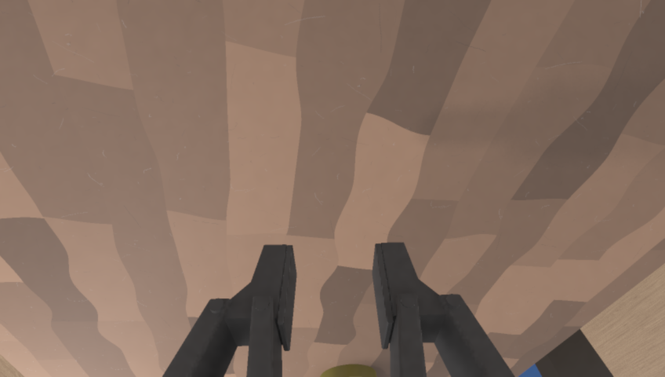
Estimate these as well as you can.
To be in line with the point at column 613, row 149, the fingertips should slide 22 cm to the right.
Along the tool axis, the point at column 613, row 149 sits beyond the tool tip by 12 cm.
To reach the point at column 76, row 345, the hand has to go left.
Along the tool axis, the point at column 76, row 345 sits beyond the tool tip by 9 cm.
The forward distance from the fingertips along the gripper's pointing direction to the point at column 653, row 76 is 12 cm.
Laterally, the point at column 653, row 76 lies away from the gripper tips by 22 cm to the right.
